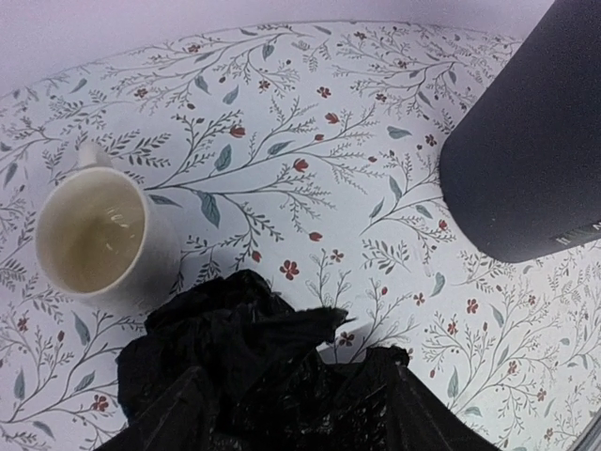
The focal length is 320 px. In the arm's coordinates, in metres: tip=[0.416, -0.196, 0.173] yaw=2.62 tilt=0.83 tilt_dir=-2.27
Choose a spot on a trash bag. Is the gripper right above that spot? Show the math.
Trash bag: at (226, 375)
Spot straight below the gripper: (261, 355)
Offset right in the image ~ -0.024 m
Offset up in the image ~ -0.002 m
Image right, in the arm's axes = (cos(yaw), sin(yaw)) = (cos(2.62), sin(2.62)) = (-0.867, 0.498)
Image up, in the arm's axes = (-sin(yaw), cos(yaw)) = (-0.498, -0.867)
Move = offset right * image right + offset up * image up = -0.024 * (-0.867, 0.498) + (-0.002) * (-0.498, -0.867) = (0.022, -0.010) m
New position = tip + move = (0.416, -0.196) + (0.022, -0.010) = (0.438, -0.206) m
Distance to move = sqrt(0.022**2 + (-0.010)**2) = 0.024 m
Lined up (within 0.02 m)? 0.024 >= 0.02, so no
